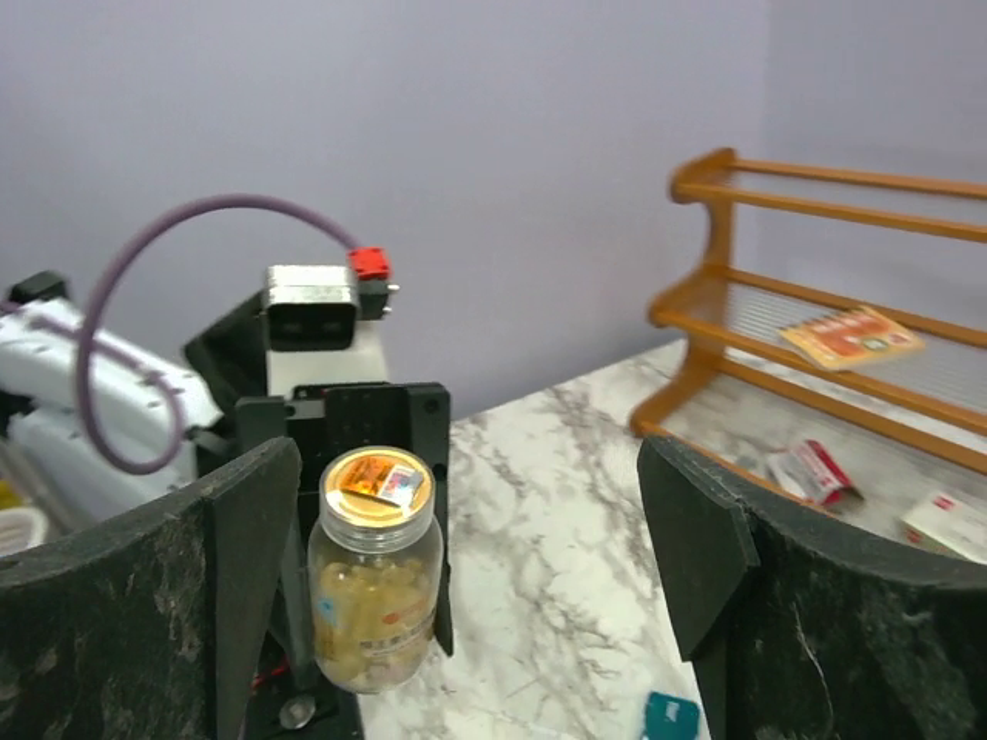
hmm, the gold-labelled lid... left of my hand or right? left
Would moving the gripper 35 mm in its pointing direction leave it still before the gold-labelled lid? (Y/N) N
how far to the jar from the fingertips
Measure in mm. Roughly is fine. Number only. 69
